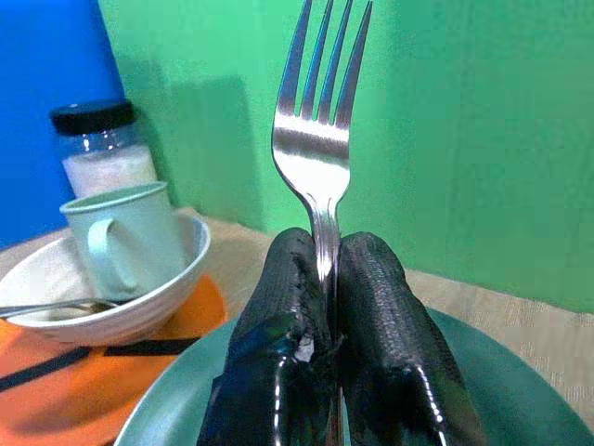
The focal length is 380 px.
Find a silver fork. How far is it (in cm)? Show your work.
Pixel: (310, 148)
Opposite edges: (274, 163), (349, 171)
Apparent size = √((349 − 274)² + (171 − 163)²) = 75 px
Actual size ≈ 2.3 cm
Depth = focal length × actual size / apparent size = 380 × 2.3 / 75 = 11.7 cm
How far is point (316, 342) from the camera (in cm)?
6.2
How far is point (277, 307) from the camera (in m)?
0.065
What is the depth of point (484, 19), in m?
0.236
